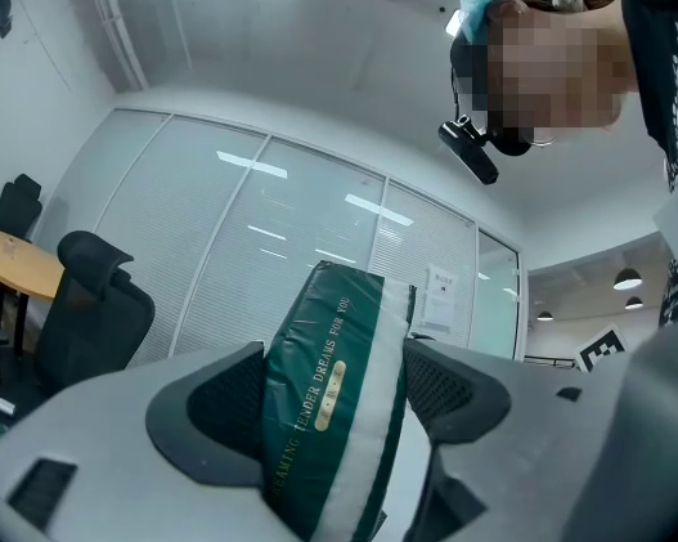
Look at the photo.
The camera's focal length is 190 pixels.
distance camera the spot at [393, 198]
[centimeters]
153.3
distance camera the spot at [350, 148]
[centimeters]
153.1
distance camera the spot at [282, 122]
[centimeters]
141.0
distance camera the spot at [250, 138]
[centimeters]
131.0
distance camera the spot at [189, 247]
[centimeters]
107.8
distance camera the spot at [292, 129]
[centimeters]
142.5
